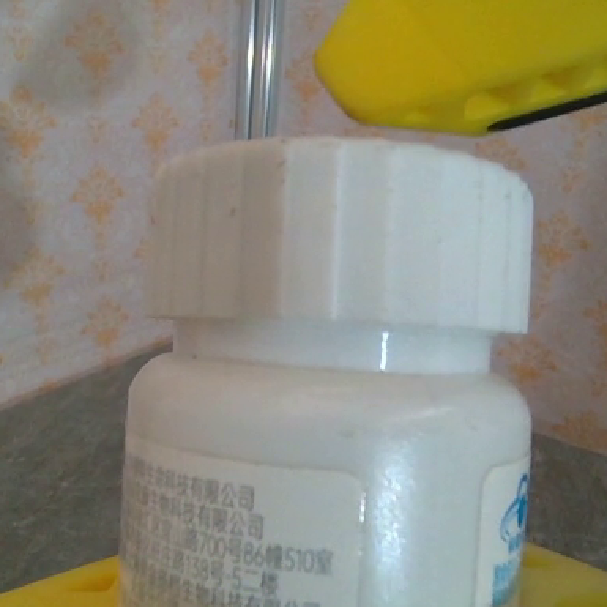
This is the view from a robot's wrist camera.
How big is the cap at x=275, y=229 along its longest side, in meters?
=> It measures roughly 0.041 meters.
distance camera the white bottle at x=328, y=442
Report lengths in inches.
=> Close to 2.1 inches.
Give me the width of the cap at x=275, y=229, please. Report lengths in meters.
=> 0.016 meters
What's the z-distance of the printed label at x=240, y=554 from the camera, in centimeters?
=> I'd estimate 5.4 centimeters.
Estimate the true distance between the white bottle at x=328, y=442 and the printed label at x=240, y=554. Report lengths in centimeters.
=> Straight line: 1.3 centimeters.
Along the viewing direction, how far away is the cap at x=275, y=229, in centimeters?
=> 5.6 centimeters from the camera.
